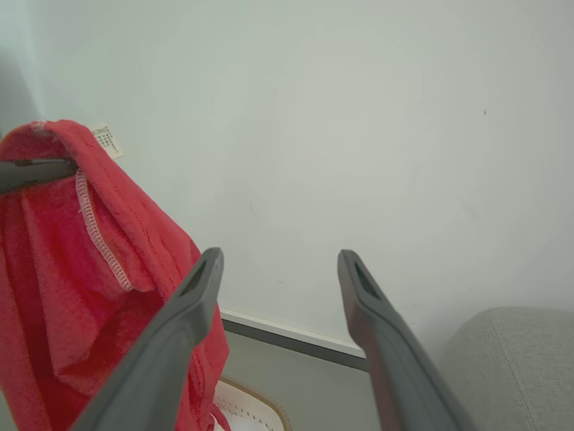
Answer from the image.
Prompt: How far is the clothing at (81, 288) from the spot at pixel (403, 90)?
Response: about 0.522 meters

Prompt: How far is the spot at pixel (281, 205) from the spot at pixel (277, 115)?
Response: about 0.182 meters

Prompt: How far is the spot at pixel (311, 119) from the spot at pixel (210, 200)?
Response: about 0.303 meters

Prompt: How far is the spot at pixel (277, 361) from the spot at pixel (104, 216)?
Response: about 0.667 meters

Prompt: Now determine: the clothing at (81, 288) or the spot at pixel (277, 115), which is farther from the camera?
Response: the spot at pixel (277, 115)

Prompt: How do the spot at pixel (281, 205) and the spot at pixel (104, 216) compare, which is closer to the camera?
Response: the spot at pixel (104, 216)

